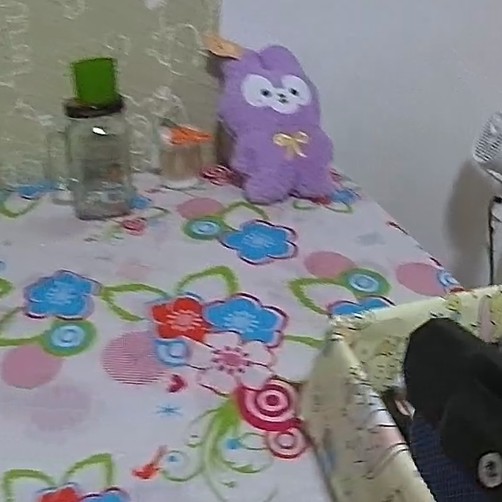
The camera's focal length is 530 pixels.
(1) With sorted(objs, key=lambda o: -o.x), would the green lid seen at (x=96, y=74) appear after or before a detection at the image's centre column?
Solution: after
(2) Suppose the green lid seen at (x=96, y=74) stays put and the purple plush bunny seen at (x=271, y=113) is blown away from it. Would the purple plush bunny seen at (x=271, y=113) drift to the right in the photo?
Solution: yes
